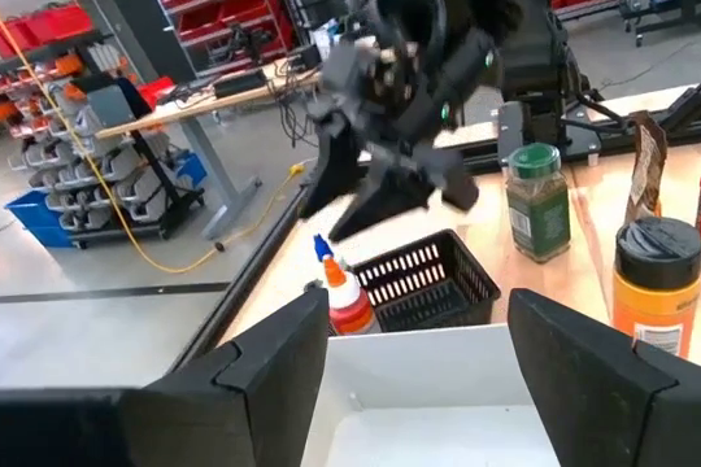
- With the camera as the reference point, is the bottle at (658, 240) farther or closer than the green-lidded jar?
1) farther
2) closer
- 2
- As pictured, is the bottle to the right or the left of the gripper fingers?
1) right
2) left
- 1
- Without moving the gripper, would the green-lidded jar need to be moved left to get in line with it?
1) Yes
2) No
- 1
